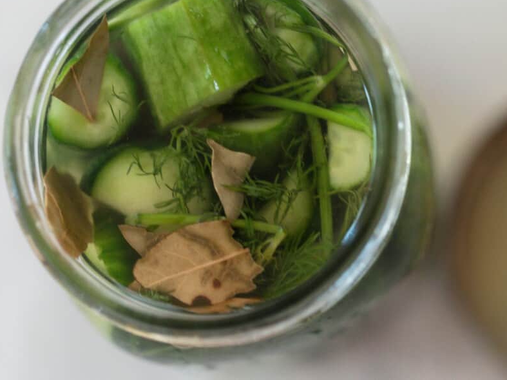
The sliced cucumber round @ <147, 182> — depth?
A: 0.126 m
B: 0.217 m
B

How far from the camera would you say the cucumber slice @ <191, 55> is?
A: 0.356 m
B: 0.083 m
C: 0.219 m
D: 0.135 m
C

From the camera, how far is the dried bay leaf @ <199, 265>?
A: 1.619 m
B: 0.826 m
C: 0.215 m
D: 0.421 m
C

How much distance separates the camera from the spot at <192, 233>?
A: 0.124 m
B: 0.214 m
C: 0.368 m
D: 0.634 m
B

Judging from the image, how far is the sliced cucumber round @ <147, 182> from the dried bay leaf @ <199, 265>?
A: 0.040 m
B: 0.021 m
B

